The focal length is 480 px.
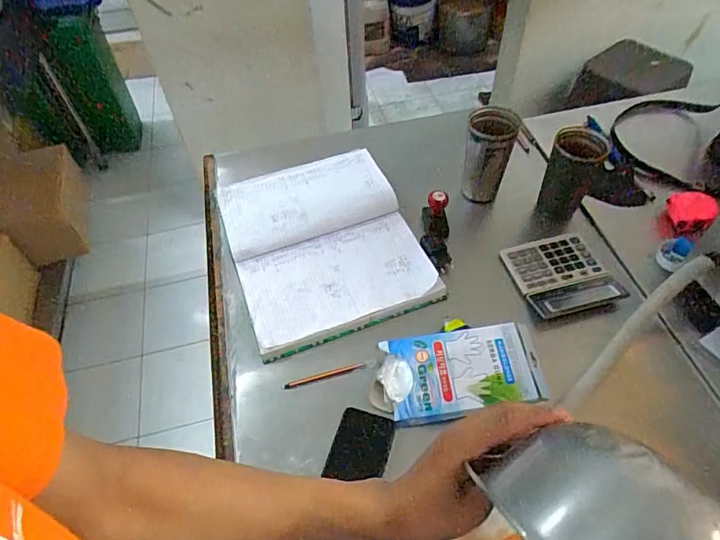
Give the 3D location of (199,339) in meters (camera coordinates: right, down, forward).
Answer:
(-0.568, 0.246, 1.700)

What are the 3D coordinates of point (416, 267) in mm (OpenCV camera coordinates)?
(93, -4, 798)

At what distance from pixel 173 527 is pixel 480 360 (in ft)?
1.421

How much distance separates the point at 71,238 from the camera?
5.322 ft

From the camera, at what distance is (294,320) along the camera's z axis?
748 millimetres

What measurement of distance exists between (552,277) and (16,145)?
161.4cm

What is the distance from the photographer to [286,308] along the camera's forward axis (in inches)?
30.38

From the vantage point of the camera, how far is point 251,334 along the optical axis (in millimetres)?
751

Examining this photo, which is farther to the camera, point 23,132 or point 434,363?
point 23,132

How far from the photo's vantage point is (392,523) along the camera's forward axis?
390mm

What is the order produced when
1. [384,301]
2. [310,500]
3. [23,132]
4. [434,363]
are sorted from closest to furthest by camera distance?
[310,500]
[434,363]
[384,301]
[23,132]

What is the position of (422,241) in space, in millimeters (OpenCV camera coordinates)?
(106, -48, 820)

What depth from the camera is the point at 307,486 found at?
0.402 m

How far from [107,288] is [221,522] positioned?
1.814 meters

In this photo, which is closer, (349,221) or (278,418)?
(278,418)

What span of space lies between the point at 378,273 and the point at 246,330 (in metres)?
0.231

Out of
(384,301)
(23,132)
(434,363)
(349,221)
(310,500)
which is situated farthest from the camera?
(23,132)

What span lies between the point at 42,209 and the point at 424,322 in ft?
4.700

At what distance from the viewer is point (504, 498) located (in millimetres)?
337

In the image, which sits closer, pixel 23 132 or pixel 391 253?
pixel 391 253

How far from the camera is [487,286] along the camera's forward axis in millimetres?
778

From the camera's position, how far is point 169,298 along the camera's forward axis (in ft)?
6.058

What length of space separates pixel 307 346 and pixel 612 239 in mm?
562
